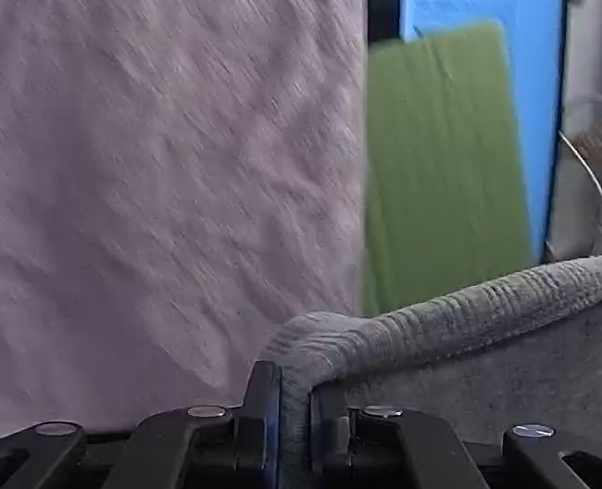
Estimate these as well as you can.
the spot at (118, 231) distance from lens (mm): 404
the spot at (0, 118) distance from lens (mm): 364
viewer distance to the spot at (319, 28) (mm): 414
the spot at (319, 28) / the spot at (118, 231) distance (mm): 175
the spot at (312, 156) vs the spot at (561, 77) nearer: spot at (312, 156)
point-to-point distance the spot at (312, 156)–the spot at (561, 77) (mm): 237
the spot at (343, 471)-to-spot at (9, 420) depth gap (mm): 318
